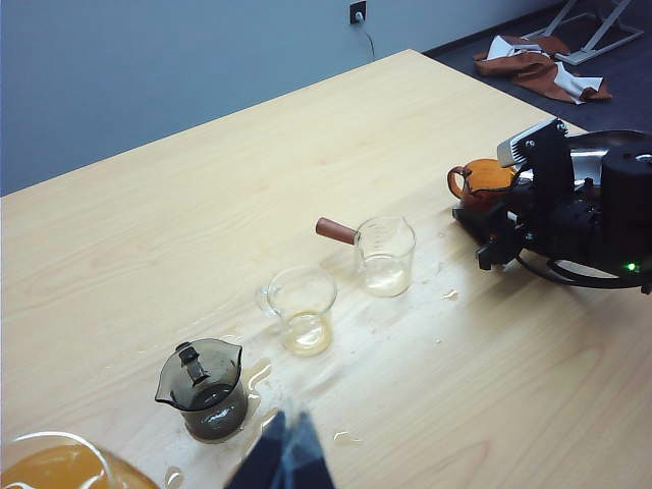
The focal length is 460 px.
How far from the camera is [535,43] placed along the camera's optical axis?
2561mm

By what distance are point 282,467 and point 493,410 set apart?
34.2 centimetres

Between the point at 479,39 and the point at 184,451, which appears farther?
the point at 479,39

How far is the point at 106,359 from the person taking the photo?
0.426m

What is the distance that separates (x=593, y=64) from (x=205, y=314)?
2.843 meters

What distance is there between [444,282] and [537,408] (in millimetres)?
146

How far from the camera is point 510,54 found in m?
2.499

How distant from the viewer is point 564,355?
41.9 centimetres

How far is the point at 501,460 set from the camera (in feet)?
1.167

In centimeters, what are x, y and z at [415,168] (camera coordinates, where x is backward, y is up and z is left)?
(-62.5, 10.4, -10.9)

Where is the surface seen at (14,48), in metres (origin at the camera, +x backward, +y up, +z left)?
(-1.424, 0.610, 0.989)

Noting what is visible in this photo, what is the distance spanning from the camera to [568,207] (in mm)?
413

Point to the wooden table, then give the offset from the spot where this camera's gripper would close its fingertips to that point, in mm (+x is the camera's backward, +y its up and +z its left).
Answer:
(204,204), offset (-485, 90, 154)

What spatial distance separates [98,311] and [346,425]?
27.4 centimetres

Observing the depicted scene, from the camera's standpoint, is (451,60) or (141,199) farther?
(451,60)

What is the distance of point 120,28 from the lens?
1.598 m

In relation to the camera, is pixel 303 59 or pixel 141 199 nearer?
pixel 141 199

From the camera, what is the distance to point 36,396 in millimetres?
401
